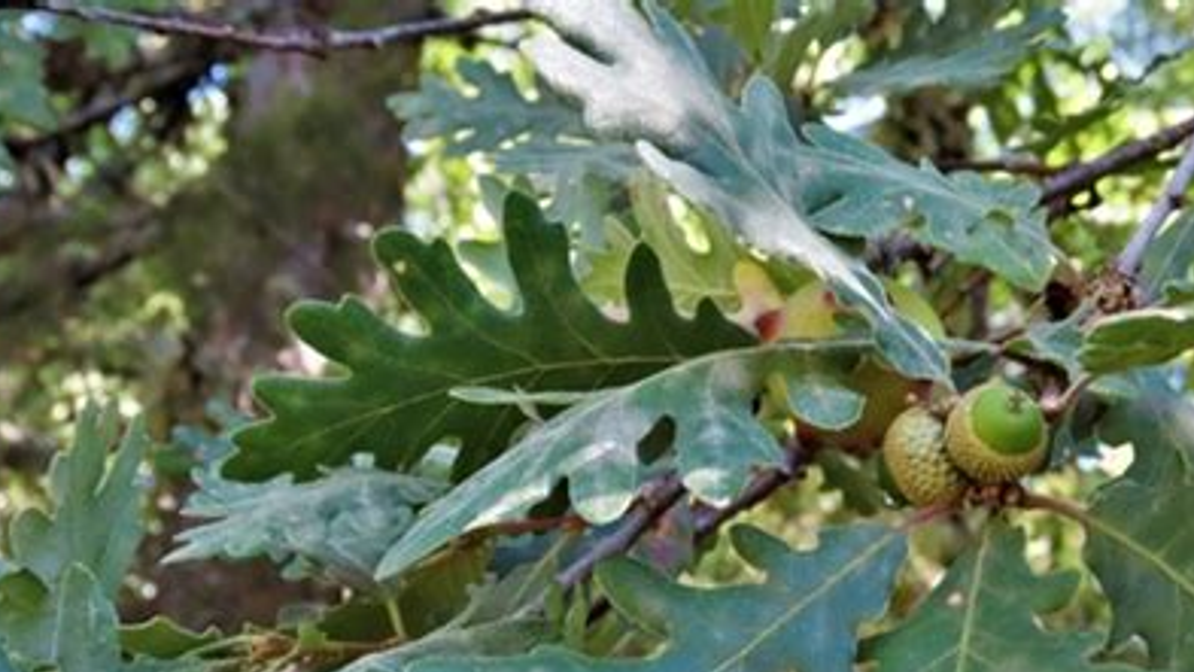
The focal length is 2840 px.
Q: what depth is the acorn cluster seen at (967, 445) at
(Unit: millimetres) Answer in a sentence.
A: The z-distance from the camera to the acorn cluster seen at (967, 445) is 469 mm.
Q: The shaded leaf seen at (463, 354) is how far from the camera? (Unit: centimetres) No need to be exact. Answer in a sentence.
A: From the lens, the shaded leaf seen at (463, 354) is about 50 cm away.
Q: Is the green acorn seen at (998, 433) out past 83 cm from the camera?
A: No.
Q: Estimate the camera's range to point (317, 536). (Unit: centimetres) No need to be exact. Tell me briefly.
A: Point (317, 536) has a depth from the camera of 51 cm.
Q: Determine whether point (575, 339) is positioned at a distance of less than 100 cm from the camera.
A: Yes.
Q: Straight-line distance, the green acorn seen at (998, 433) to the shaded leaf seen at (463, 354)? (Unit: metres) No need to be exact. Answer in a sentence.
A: In the real scene, the green acorn seen at (998, 433) and the shaded leaf seen at (463, 354) are separated by 0.10 m, point to point.
